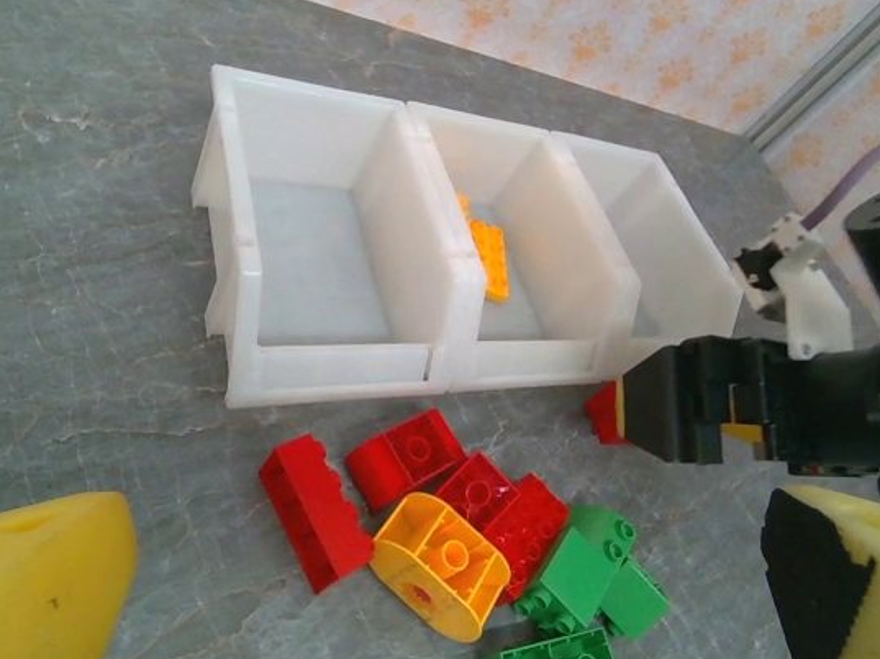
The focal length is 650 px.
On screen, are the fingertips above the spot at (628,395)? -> no
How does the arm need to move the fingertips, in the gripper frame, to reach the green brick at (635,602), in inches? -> 4.0in to the right, then 8.9in down, then 6.4in forward
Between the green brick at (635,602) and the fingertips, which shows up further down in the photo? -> the green brick at (635,602)
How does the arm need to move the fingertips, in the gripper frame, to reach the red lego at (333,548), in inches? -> 1.9in to the left, then 5.9in down, then 5.1in forward
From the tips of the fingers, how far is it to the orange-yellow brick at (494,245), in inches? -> 15.2in
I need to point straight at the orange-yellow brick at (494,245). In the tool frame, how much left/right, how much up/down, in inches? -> 1.4in to the right, then 4.3in down
